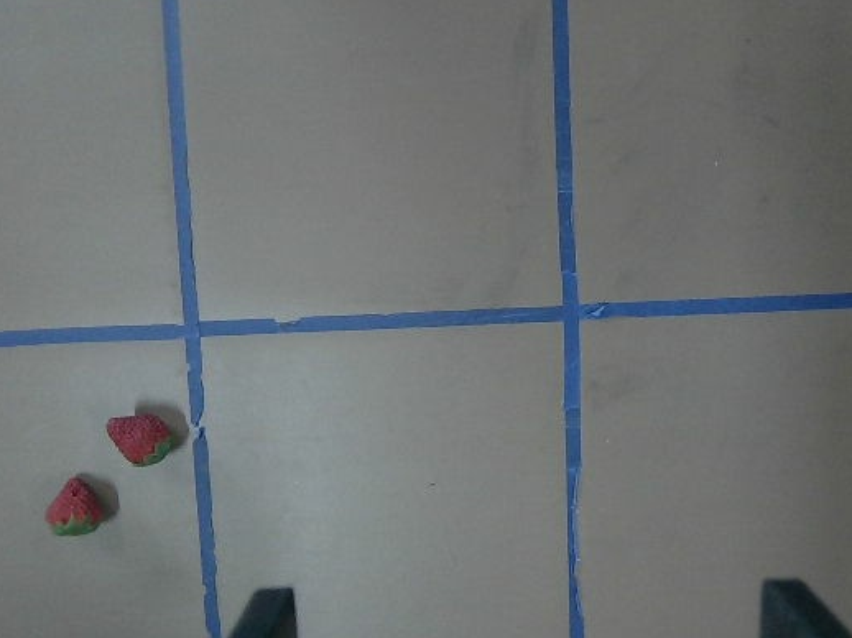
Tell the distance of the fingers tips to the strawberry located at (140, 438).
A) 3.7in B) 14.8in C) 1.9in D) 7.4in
B)
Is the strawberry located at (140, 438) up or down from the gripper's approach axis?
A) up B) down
B)
